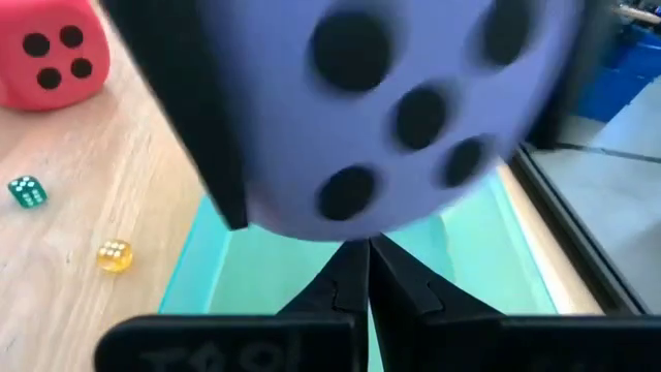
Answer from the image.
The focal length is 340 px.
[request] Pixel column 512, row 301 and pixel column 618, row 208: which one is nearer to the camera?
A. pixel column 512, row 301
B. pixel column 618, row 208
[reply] A
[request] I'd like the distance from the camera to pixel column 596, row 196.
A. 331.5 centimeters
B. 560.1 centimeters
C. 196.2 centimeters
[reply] C
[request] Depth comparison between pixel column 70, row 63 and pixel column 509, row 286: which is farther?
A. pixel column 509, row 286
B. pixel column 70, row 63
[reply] B
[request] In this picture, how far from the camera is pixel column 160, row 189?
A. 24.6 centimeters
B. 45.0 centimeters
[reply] A
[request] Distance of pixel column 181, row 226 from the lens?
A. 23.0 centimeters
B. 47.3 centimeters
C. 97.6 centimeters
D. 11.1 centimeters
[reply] A
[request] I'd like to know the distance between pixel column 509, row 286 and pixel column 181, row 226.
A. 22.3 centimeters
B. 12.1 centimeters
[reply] A
